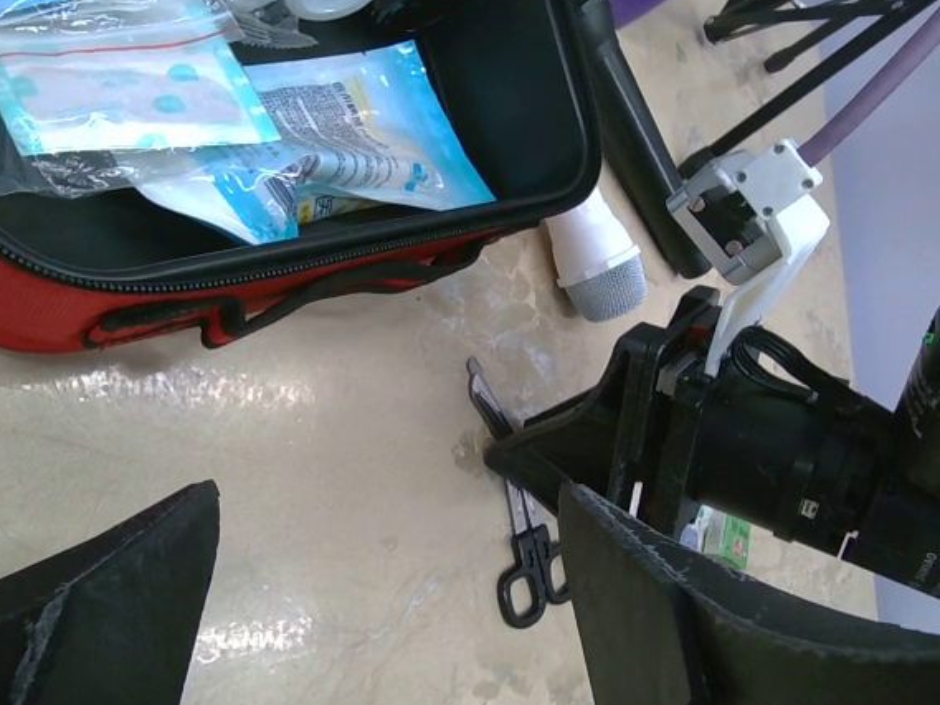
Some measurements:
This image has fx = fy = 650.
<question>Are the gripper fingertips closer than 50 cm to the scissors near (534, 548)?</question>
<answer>yes</answer>
